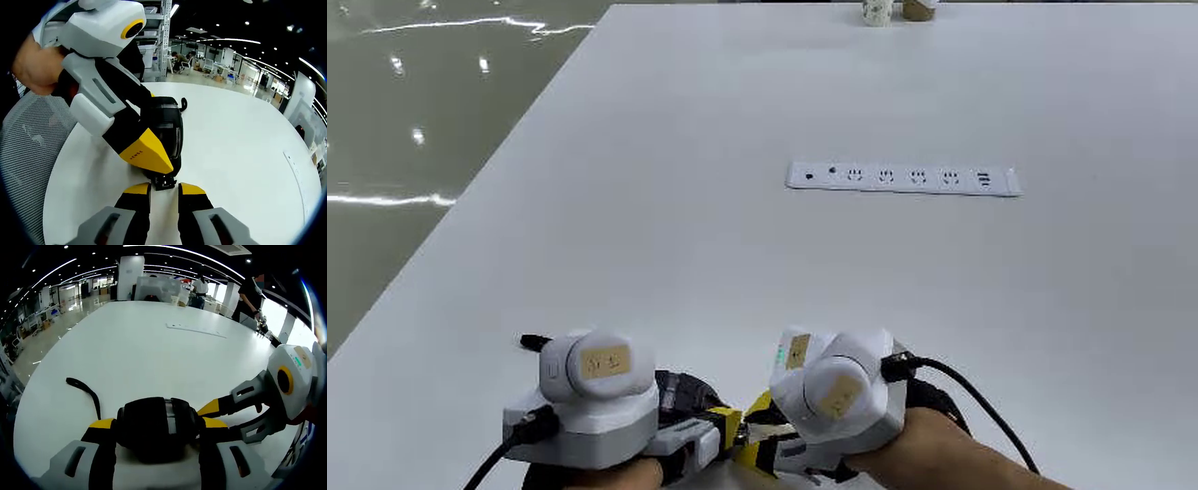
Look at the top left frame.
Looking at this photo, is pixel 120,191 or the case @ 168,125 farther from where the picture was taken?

pixel 120,191

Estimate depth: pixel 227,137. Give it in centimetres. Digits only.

21.3

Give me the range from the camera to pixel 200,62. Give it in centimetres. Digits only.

420.8

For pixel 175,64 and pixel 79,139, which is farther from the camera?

pixel 175,64

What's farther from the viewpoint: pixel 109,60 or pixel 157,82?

pixel 157,82

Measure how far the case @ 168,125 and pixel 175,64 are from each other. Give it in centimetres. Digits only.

464.4

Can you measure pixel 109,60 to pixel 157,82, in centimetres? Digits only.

42.5

